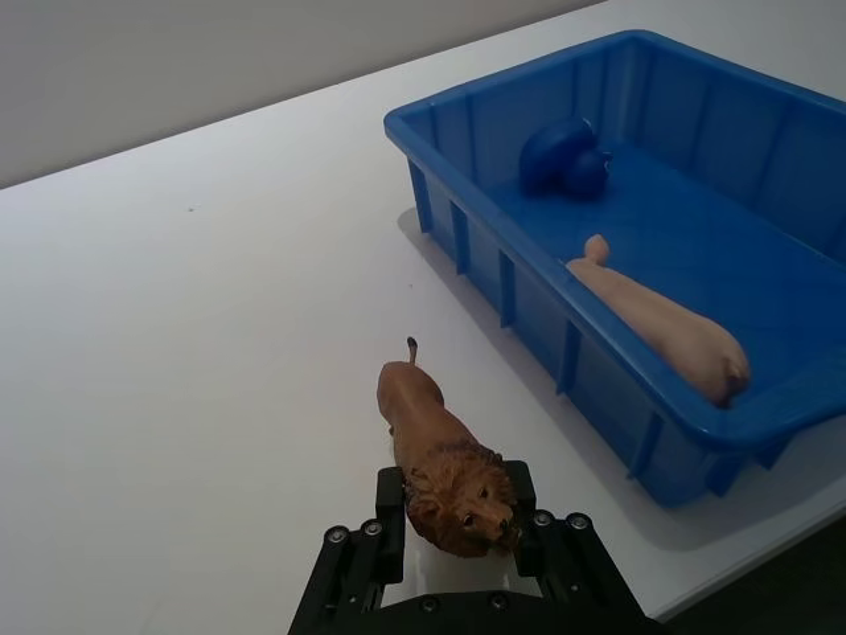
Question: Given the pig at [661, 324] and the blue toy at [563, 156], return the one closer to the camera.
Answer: pig

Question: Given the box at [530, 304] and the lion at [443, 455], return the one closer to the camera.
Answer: lion

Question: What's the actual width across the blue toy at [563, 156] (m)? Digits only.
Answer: 0.051

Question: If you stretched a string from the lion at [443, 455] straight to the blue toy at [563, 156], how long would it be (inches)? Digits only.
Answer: 8.0

